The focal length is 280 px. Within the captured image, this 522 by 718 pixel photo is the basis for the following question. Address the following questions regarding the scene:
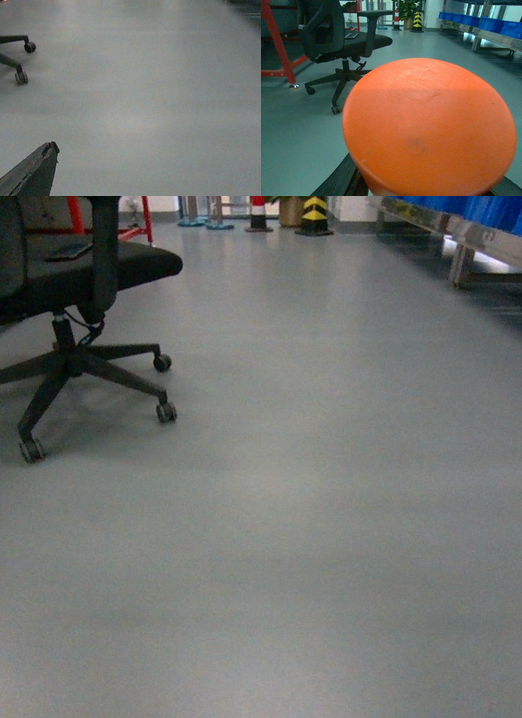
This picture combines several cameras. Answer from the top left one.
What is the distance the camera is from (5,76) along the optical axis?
135.6cm

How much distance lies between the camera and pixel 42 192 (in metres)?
0.093

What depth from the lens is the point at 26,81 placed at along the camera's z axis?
1300mm

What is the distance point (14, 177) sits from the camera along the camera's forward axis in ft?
0.271

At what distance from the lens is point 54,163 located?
0.340 ft

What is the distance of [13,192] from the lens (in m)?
0.078

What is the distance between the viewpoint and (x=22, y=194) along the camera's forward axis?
82mm
